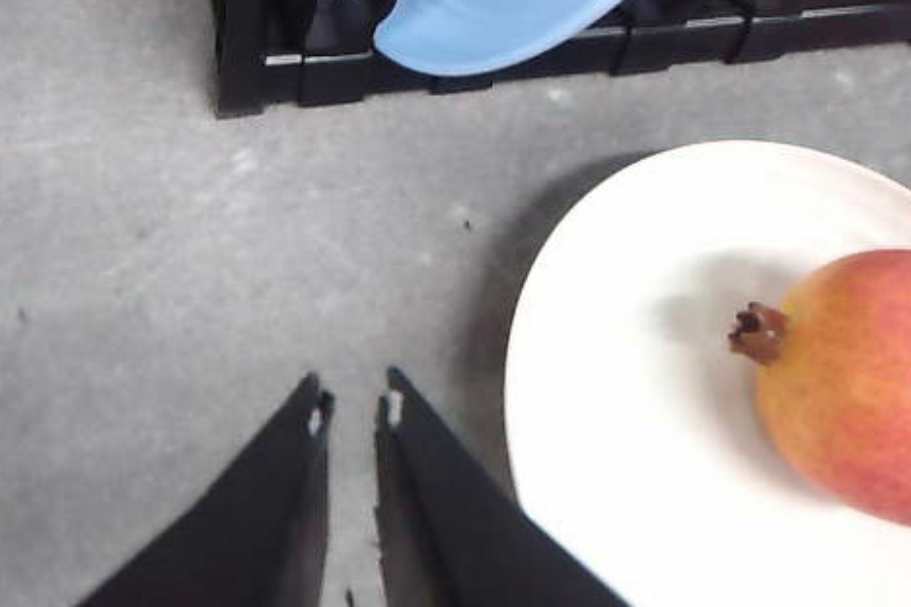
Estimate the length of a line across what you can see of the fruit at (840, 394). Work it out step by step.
Real span: about 6.7 cm
Endpoints: (840, 259), (840, 497)
Apparent span = 497 - 259 = 238 px
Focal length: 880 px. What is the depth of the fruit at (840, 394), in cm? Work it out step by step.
Depth = focal length * real span / apparent span = 880 * 6.7 / 238 = 24.8 cm
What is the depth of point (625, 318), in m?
0.298
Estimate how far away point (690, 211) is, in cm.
31.3
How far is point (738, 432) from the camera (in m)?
0.288
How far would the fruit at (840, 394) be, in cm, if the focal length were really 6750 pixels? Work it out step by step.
Depth = focal length * real span / apparent span = 6750 * 6.7 / 238 = 190.0 cm
